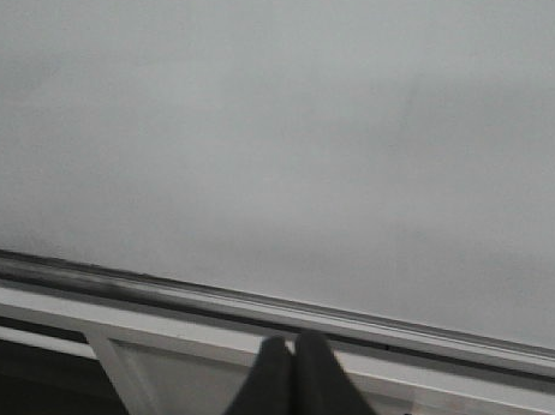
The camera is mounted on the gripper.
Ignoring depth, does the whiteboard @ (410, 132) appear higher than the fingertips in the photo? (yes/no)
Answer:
Yes
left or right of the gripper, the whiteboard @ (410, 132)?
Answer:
Right
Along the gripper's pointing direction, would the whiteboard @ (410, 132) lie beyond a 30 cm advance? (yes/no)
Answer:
No
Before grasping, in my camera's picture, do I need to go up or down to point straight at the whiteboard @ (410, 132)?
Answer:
Up
